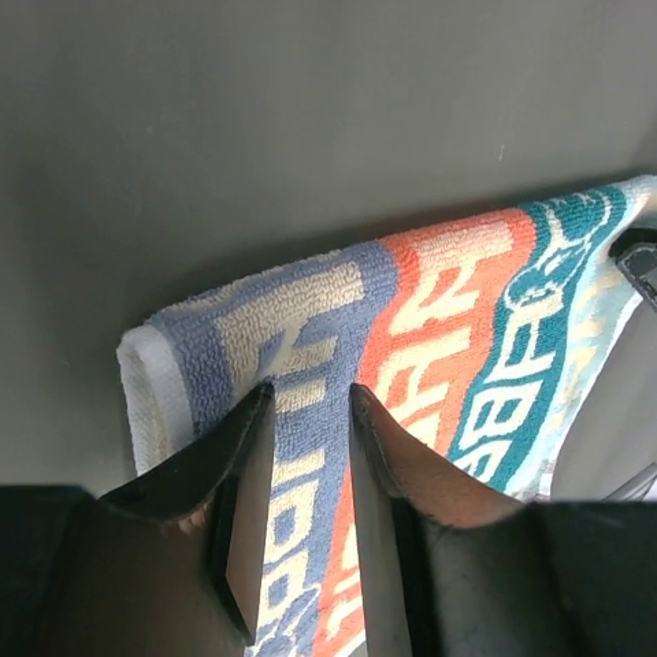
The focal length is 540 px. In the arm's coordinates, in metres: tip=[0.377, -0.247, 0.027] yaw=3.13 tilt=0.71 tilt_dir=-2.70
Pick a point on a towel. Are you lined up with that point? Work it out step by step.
Towel: at (479, 322)
Going straight down, the gripper lands at: (304, 394)
Offset right in the picture ≈ 0.075 m
Offset up in the picture ≈ -0.004 m
Picture right, in the arm's axes = (cos(yaw), sin(yaw)) = (cos(3.13), sin(3.13)) = (-1.000, 0.012)
Picture up, in the arm's axes = (-sin(yaw), cos(yaw)) = (-0.012, -1.000)
Move = offset right × picture right + offset up × picture up = 0.075 × (-1.000, 0.012) + (-0.004) × (-0.012, -1.000) = (-0.075, 0.005) m
Target = tip + move = (0.377, -0.247) + (-0.075, 0.005) = (0.302, -0.242) m
Length of the move = √((-0.075)² + 0.005²) = 0.075 m
Lined up (within 0.02 m)? 0.075 ≥ 0.02, so no
